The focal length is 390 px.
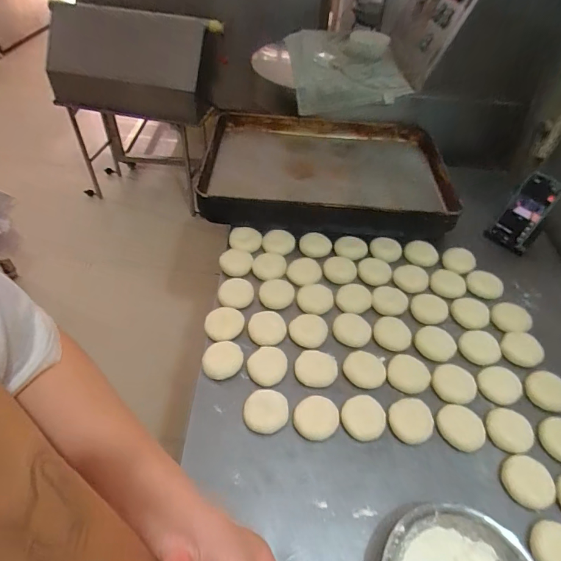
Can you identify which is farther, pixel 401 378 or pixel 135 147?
pixel 135 147

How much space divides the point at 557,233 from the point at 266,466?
2.695 ft

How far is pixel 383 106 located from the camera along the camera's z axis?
1.102 metres

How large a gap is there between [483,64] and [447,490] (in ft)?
3.473

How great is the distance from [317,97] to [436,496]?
3.212 feet

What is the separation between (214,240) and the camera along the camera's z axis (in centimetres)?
198.4

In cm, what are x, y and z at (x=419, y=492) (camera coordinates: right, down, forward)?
(19.7, 30.0, 54.8)

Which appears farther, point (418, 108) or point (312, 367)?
point (418, 108)

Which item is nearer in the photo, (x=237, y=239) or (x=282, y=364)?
(x=282, y=364)

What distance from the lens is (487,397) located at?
64.6cm

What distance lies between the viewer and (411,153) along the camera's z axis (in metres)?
1.087

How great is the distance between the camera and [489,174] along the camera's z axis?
111.5 cm

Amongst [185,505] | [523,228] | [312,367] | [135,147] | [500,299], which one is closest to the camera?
[185,505]

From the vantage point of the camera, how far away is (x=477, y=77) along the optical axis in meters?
1.074

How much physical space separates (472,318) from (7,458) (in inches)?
30.29

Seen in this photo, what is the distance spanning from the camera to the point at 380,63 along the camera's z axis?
1.162 m

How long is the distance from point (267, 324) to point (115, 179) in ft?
7.269

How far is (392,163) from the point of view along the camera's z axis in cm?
106.9

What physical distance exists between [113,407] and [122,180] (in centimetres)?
242.7

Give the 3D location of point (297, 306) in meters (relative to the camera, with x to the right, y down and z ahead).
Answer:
(0.034, 0.051, 0.760)

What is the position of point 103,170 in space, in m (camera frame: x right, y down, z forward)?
(-1.125, -0.702, 2.468)

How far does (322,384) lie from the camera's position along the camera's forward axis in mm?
647

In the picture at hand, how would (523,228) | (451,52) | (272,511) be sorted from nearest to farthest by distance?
(272,511)
(523,228)
(451,52)
